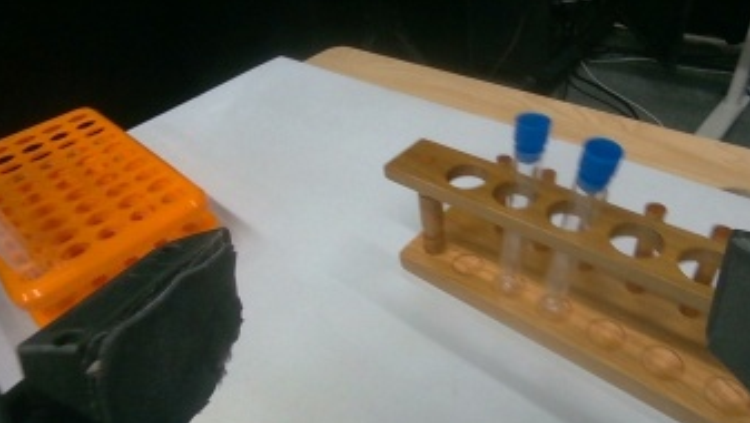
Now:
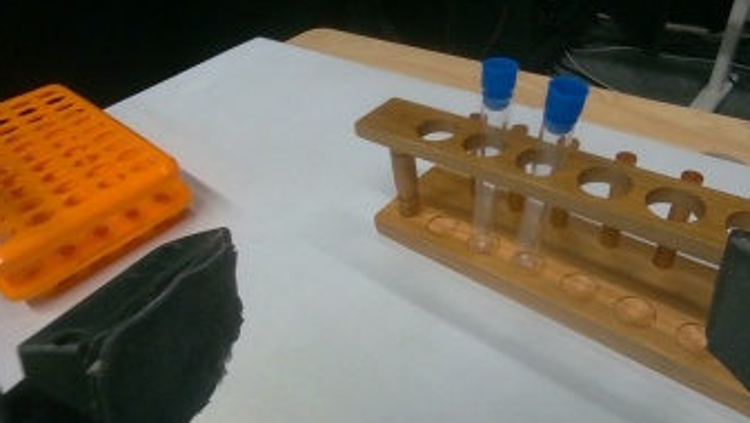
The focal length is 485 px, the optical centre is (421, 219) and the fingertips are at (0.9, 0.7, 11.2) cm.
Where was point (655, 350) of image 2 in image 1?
[684, 405]
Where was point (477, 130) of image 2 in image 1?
[507, 177]
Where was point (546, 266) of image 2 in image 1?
[572, 310]
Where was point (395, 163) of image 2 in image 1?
[422, 204]
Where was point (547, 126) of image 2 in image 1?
[580, 186]
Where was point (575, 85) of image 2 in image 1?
[610, 147]
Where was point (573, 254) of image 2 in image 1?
[598, 299]
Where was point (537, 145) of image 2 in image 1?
[568, 197]
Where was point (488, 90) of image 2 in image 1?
[520, 144]
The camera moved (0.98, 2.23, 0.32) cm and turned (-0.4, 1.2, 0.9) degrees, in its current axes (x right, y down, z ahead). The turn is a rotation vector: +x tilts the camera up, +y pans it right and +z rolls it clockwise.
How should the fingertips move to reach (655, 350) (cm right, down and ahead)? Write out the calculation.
In image 1: (684, 405)
Lens distortion: small
Without the rotation = (684, 405) rotated by (0.4, -1.2, -0.9) degrees = (673, 395)
Disparity in y = 395 - 350 = 45 px
Pixels from centre = 395 - 219 = 176 px
Depth = (focal length × move down - pixels from centre × move ahead) / disparity = (485 × 2.23 - 176 × 0.32) / 45 = (1081.55 - 56.32) / 45 = 1025.23 / 45 = 22.8 cm
Right of the camera = (x - centre x) × depth / focal length = (655 - 421) × 22.8 / 485 = 11.0 cm
Down from the camera = (y - centre y) × depth / focal length = (350 - 219) × 22.8 / 485 = 6.2 cm
From the fingertips = (right, down, depth) - fingertips = (11.0, 6.2, 22.8) - (0.9, 0.7, 11.2) = (10.1, 5.5, 11.6) cm
Between the fingers? no
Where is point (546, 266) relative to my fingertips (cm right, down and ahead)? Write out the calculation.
In image 1: (572, 310)
Lens distortion: small
Without the rotation = (572, 310) rotated by (0.4, -1.2, -0.9) degrees = (562, 304)
Disparity in y = 304 - 266 = 38 px
Pixels from centre = 304 - 219 = 85 px
Depth = (focal length × move down - pixels from centre × move ahead) / disparity = (485 × 2.23 - 85 × 0.32) / 38 = (1081.55 - 27.2) / 38 = 1054.35 / 38 = 27.7 cm
Right of the camera = (x - centre x) × depth / focal length = (546 - 421) × 27.7 / 485 = 7.1 cm
Down from the camera = (y - centre y) × depth / focal length = (266 - 219) × 27.7 / 485 = 2.7 cm
From the fingertips = (right, down, depth) - fingertips = (7.1, 2.7, 27.7) - (0.9, 0.7, 11.2) = (6.2, 2.0, 16.5) cm
Between the fingers? no
